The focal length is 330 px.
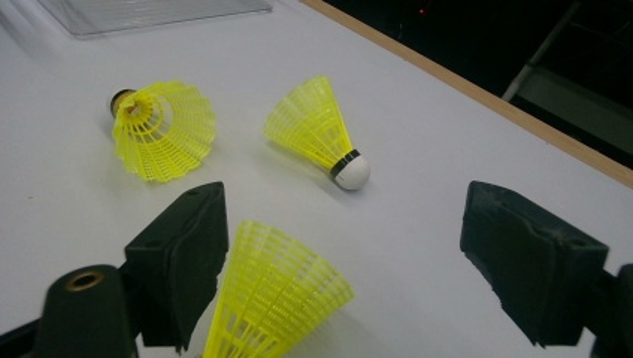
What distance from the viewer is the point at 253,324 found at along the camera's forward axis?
0.431 feet

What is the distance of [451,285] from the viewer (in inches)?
8.23

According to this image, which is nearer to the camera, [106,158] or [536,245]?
[536,245]

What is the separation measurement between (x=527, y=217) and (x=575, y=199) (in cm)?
30.7

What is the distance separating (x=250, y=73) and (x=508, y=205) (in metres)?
0.300

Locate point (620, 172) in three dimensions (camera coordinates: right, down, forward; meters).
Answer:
(0.367, -0.008, 0.389)

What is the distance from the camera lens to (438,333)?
7.28 inches

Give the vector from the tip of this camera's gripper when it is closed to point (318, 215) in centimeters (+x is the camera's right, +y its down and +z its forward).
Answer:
(-0.7, 1.9, 11.2)

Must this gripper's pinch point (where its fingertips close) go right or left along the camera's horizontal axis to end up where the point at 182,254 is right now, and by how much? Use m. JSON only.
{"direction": "left", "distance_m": 0.036}

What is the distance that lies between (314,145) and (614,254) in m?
0.263

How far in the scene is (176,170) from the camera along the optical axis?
22.1 cm

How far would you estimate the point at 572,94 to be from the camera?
4.680 feet

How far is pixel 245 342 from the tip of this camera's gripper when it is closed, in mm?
73

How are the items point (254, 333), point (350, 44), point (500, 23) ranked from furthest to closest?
point (500, 23) > point (350, 44) > point (254, 333)

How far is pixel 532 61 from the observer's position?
4.713 feet

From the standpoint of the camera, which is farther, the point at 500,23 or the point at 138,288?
the point at 500,23

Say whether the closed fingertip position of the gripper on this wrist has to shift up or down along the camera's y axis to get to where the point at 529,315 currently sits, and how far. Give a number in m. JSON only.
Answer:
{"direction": "down", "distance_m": 0.023}

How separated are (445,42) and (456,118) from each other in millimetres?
1658

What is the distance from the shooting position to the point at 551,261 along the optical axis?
64mm

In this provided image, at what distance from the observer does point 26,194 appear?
18.7cm

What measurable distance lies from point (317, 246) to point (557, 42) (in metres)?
1.670

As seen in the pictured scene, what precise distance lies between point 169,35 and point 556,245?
38.9cm

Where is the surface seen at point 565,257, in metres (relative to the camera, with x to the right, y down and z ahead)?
(0.048, 0.015, 0.062)

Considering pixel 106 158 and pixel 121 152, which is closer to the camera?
pixel 121 152

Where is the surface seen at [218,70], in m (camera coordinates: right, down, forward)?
(-0.097, -0.107, 0.322)

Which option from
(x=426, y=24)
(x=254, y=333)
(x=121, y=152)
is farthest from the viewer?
(x=426, y=24)

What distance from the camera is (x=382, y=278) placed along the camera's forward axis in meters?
0.202
